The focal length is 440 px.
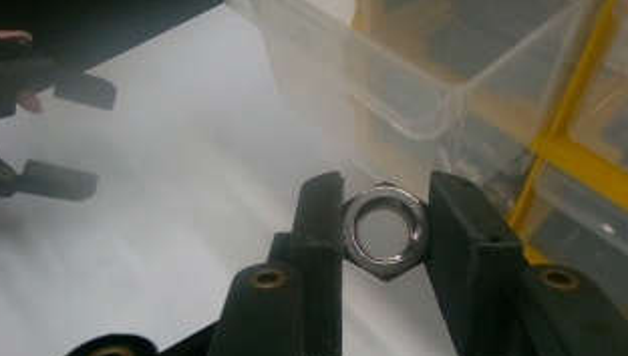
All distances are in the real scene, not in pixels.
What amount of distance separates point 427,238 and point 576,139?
14.3 cm

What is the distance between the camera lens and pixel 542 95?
172mm

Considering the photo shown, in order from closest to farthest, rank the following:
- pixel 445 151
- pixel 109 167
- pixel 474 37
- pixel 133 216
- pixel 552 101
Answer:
pixel 445 151, pixel 552 101, pixel 474 37, pixel 133 216, pixel 109 167

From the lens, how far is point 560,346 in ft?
0.179

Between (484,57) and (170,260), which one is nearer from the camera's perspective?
(484,57)

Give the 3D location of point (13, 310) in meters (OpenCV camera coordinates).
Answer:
(-0.212, 0.094, 0.320)

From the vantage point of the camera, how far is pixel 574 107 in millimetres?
192

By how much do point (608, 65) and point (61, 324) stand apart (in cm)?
35.5

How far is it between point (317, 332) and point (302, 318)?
1.8 cm

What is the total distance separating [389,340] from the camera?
10.77 inches

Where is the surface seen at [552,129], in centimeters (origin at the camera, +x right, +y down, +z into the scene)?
(11.5, -2.3, 20.4)

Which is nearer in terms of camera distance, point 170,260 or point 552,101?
point 552,101

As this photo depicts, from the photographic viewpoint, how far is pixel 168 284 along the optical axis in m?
0.319

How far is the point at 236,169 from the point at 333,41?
0.789ft

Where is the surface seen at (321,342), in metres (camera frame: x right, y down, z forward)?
(0.001, 0.030, 0.079)

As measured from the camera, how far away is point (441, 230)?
0.090 meters

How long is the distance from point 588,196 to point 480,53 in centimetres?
8.7

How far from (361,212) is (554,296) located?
0.051 meters

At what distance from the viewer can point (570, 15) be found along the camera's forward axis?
13.9 cm

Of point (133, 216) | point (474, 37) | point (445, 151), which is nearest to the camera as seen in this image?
point (445, 151)

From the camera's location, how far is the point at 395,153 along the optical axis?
18.6cm

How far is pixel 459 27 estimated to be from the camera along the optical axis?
8.30 inches

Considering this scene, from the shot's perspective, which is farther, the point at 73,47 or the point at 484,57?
the point at 73,47
